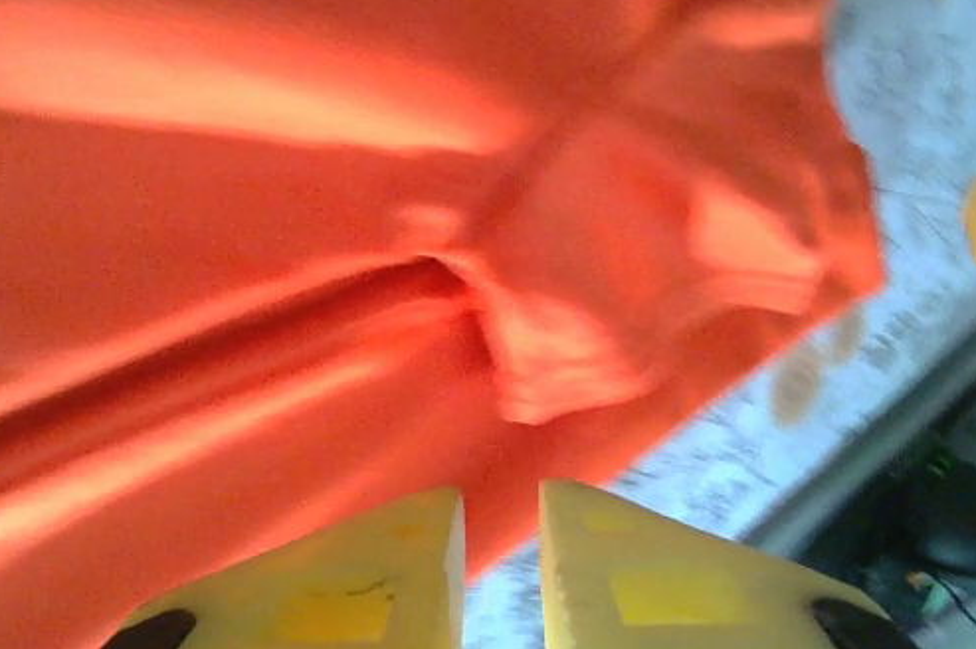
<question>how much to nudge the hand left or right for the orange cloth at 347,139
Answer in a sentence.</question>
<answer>I need to move sideways to line up with the orange cloth at 347,139, and the move is 1.3 inches to the left.</answer>
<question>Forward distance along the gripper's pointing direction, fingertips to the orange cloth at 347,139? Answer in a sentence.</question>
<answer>The gripper's remaining advance to be level with the orange cloth at 347,139 is 3.8 inches.</answer>
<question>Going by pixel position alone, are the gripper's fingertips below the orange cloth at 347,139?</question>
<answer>Yes.</answer>
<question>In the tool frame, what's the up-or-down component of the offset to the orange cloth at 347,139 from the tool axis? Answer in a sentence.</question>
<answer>Seen from the wrist camera, the orange cloth at 347,139 sits off the gripper axis vertically, at 0.6 inches up.</answer>
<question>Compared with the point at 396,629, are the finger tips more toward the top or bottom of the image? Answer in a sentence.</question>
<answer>The finger tips are closer to the top edge than the point at 396,629.</answer>
